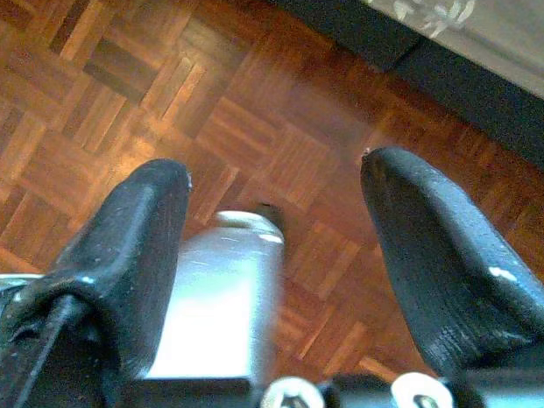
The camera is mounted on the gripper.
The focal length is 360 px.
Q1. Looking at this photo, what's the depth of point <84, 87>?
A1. Estimated at 67.2 cm.

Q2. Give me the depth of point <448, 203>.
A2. Close to 6.6 cm.

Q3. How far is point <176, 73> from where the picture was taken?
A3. It's roughly 67.4 cm from the lens.

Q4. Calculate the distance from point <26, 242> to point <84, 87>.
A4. Somewhere around 32.9 cm.

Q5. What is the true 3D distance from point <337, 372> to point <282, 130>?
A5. It's about 49.8 cm.

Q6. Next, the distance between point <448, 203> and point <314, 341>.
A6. Best guess: 70.1 cm.

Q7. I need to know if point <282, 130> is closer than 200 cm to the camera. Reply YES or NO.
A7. YES

